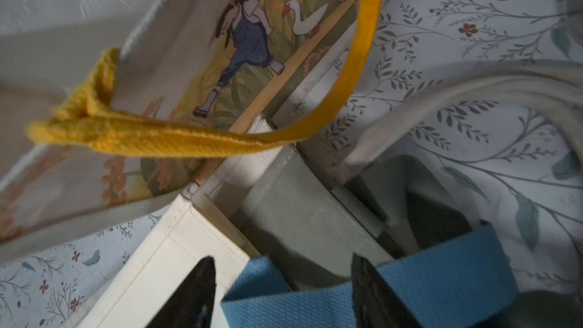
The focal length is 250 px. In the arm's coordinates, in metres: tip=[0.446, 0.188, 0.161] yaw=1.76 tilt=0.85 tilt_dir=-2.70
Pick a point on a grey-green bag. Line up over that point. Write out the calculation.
Grey-green bag: at (298, 218)
Spot straight below the gripper: (321, 250)
Offset right in the image ~ -0.016 m
Offset up in the image ~ 0.020 m
Image right, in the arm's axes = (cos(yaw), sin(yaw)) = (cos(1.76), sin(1.76)) = (-0.188, 0.982)
Image up, in the arm's axes = (-sin(yaw), cos(yaw)) = (-0.982, -0.188)
Move = offset right * image right + offset up * image up = -0.016 * (-0.188, 0.982) + 0.020 * (-0.982, -0.188) = (-0.017, -0.019) m
Target = tip + move = (0.446, 0.188) + (-0.017, -0.019) = (0.429, 0.169) m
Distance to move = sqrt((-0.017)**2 + (-0.019)**2) = 0.025 m
Lined up already (within 0.02 m)? 0.025 >= 0.02, so no
